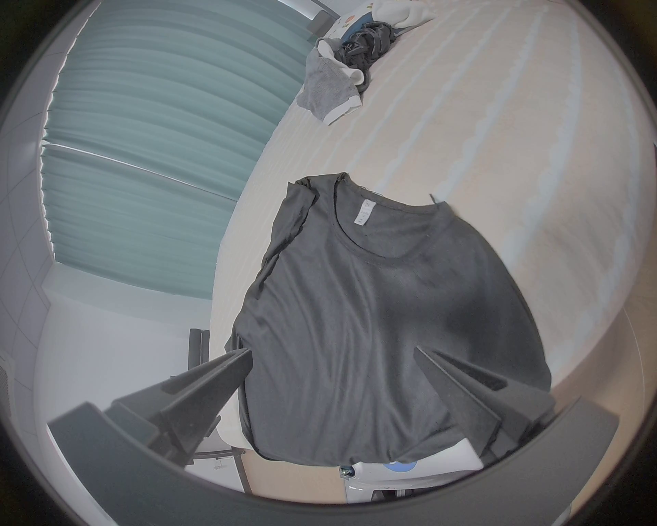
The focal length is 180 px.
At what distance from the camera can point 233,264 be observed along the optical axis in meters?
0.717

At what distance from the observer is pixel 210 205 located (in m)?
1.477

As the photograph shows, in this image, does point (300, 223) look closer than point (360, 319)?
No

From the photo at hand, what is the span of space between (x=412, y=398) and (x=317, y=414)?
0.423 feet

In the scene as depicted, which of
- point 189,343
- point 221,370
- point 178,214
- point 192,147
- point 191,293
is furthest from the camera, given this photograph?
point 191,293

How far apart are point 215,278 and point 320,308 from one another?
1.245 m

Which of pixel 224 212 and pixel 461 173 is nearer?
pixel 461 173

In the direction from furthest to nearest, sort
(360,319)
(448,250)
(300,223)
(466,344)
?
(300,223) > (360,319) > (448,250) > (466,344)

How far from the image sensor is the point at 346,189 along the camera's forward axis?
24.0cm

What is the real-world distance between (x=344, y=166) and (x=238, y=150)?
58.94 inches

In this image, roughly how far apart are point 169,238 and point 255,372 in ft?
6.613

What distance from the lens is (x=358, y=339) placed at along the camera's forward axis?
16.9 cm

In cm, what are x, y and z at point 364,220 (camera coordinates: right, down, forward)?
(4.4, -5.0, 20.3)

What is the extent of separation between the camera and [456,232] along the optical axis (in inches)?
4.78

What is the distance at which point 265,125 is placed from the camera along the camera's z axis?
119.3 cm

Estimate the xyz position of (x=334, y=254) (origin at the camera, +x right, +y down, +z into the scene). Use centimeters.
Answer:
(0.9, -1.1, 22.8)

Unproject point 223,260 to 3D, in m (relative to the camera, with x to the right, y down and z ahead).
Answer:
(-0.654, -0.020, 1.018)

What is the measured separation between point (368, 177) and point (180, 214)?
1958mm

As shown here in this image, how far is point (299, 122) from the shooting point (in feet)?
1.823

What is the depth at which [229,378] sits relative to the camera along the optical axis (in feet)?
0.220

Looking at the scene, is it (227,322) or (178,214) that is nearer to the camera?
(227,322)

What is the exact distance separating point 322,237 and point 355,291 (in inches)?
4.08

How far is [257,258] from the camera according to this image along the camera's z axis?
47.0 cm
